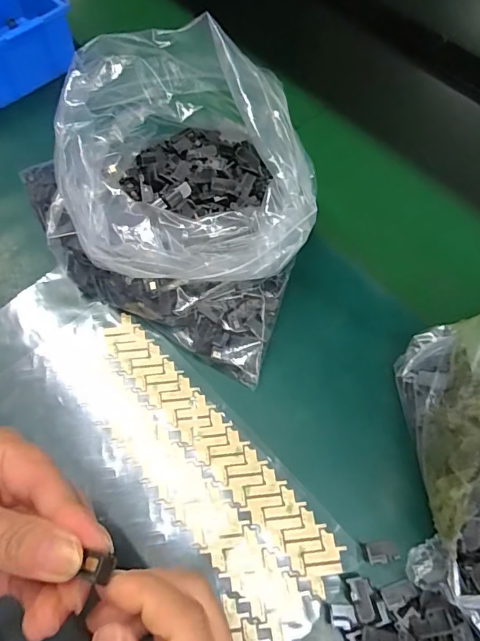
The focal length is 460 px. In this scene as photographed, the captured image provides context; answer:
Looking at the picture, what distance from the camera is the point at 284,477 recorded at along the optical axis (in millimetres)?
308

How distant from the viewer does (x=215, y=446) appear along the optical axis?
0.32 meters

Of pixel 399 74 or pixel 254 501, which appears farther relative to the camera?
pixel 399 74

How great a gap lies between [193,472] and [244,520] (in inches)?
1.68

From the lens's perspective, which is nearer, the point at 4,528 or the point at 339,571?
the point at 4,528

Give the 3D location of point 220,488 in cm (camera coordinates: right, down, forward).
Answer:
(-1.4, 10.7, 30.3)

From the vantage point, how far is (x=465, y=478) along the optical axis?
10.33 inches

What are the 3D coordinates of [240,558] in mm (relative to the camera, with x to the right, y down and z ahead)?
(0, 142, 287)

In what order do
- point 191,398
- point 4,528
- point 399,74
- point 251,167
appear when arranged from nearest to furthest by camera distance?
point 4,528, point 191,398, point 251,167, point 399,74

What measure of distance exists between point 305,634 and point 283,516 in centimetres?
6.1

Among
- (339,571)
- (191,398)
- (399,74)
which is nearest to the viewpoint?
(339,571)

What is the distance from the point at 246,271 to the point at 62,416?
162mm

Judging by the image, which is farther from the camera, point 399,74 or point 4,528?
point 399,74

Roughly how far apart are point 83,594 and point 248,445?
0.15 m

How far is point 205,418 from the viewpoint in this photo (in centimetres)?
32.2

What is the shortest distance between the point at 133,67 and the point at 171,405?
24.7cm

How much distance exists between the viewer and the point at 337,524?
30.0cm

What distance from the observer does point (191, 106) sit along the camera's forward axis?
1.150ft

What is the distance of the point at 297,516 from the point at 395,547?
6.2cm

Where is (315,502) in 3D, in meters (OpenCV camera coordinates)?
(0.047, 0.114, 0.303)

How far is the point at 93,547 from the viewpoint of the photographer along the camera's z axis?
0.18 m

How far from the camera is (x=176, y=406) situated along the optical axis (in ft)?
1.07

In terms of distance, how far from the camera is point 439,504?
0.28m
